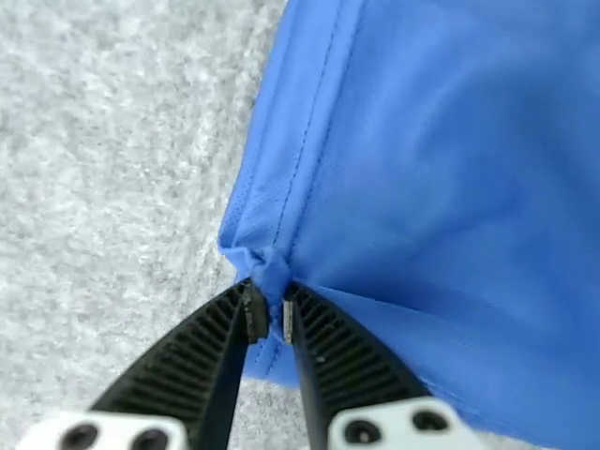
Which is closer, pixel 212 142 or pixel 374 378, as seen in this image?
pixel 374 378

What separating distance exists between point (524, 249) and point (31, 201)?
6.44 inches

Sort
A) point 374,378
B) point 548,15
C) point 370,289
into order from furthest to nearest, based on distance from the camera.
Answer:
1. point 370,289
2. point 548,15
3. point 374,378

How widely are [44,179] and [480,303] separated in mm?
150

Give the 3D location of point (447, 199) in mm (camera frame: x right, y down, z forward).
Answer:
(50, -7, 134)

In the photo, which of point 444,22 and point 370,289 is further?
point 370,289

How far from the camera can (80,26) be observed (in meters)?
0.124

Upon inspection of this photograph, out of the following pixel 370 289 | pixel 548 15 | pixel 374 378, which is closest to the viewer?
pixel 374 378

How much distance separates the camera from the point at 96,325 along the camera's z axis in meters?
0.161

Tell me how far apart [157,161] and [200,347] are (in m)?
0.067

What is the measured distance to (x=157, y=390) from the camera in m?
0.084

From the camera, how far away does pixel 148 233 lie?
0.147m

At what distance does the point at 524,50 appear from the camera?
0.119 m

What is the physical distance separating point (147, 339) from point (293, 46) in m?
0.117

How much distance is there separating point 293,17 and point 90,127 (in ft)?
0.232

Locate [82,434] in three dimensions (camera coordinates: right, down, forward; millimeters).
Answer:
(-35, 36, 72)

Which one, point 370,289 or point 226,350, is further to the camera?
point 370,289

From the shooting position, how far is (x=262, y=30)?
0.406ft

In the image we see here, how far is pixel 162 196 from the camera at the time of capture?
0.467 feet

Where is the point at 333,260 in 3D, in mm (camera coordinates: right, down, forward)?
(15, 13, 141)

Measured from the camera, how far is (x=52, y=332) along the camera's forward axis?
0.162 meters

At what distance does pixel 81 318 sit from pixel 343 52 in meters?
0.131

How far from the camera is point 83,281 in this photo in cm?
15.4
